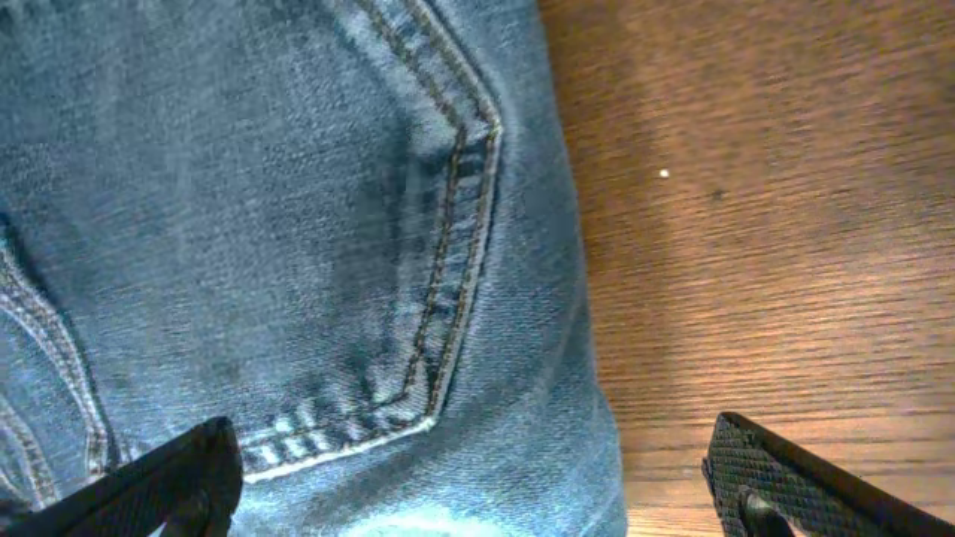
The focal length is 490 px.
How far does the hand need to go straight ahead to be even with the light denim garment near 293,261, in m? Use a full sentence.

Measured along the approach axis, the fingertips are short of the light denim garment near 293,261 by 0.025 metres.

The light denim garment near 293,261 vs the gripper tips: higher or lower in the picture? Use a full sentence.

In the picture, the light denim garment near 293,261 appears higher than the gripper tips.

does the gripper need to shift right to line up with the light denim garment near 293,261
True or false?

False.

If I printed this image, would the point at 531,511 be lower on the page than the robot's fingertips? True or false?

True.

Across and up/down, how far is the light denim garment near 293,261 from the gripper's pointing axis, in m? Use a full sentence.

To line the gripper up with the light denim garment near 293,261 in its own frame, it should move 0.040 metres left and 0.027 metres up.

